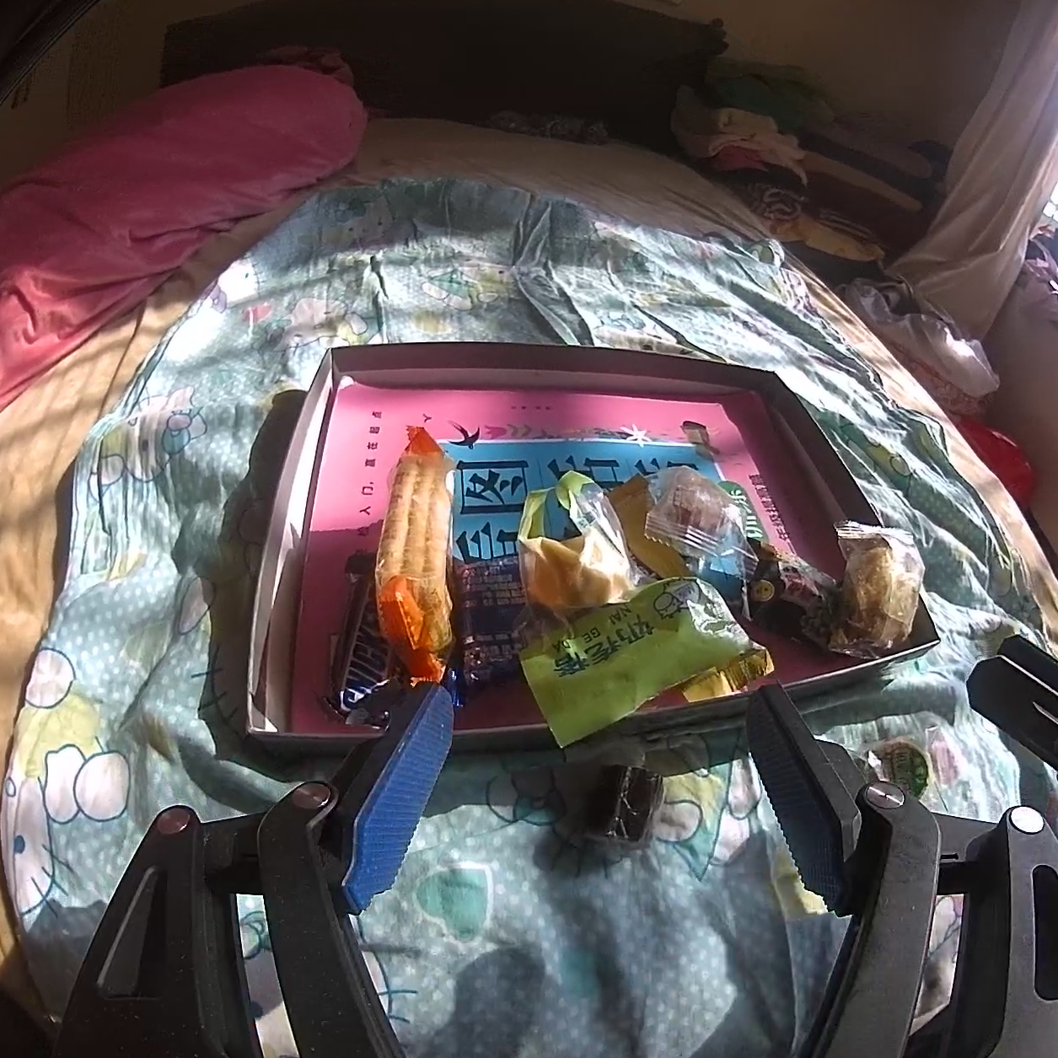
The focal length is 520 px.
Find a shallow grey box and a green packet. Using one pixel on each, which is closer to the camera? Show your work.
Shallow grey box: pixel (529, 362), depth ≈ 30.7 cm
Green packet: pixel (632, 656), depth ≈ 17.2 cm
Compare the depths: 17.2 < 30.7
Answer: green packet
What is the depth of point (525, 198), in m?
0.495
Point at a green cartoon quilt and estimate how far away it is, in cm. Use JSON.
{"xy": [192, 501], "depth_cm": 21.1}
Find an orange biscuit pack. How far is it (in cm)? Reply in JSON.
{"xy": [413, 558], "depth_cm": 16.1}
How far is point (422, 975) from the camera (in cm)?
12.6
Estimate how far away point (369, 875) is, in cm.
6.6
